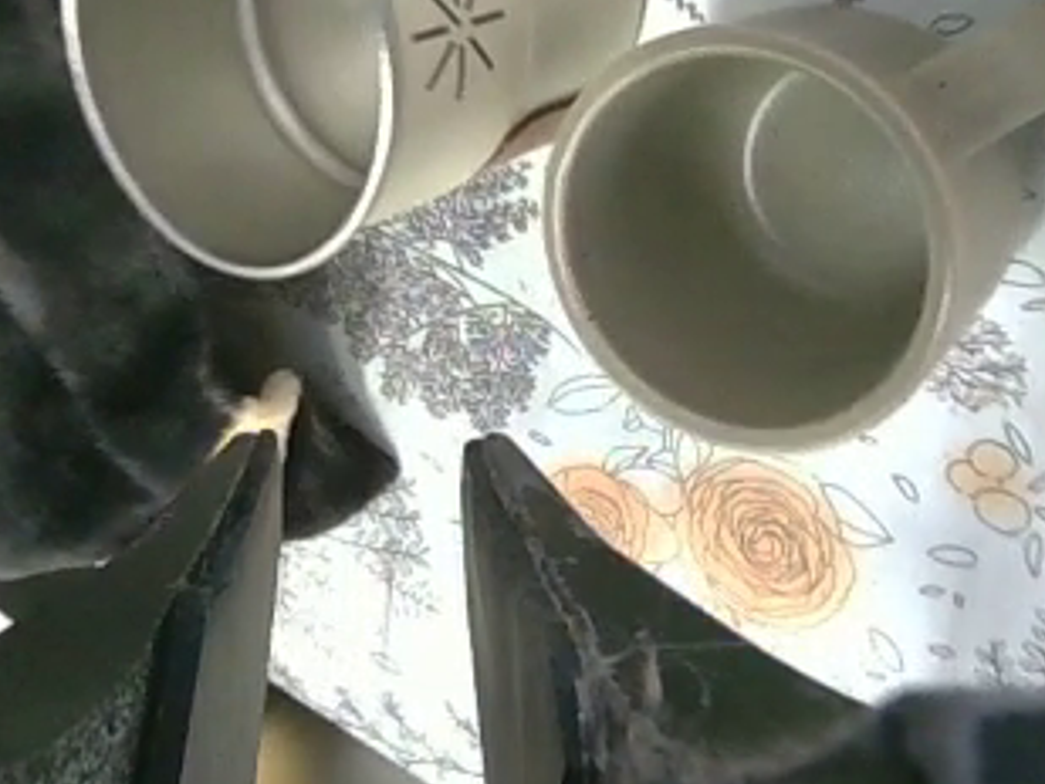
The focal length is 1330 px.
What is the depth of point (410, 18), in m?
0.194
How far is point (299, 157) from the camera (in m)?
0.254
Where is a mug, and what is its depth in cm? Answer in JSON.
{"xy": [789, 197], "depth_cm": 23.6}
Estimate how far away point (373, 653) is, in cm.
37.3
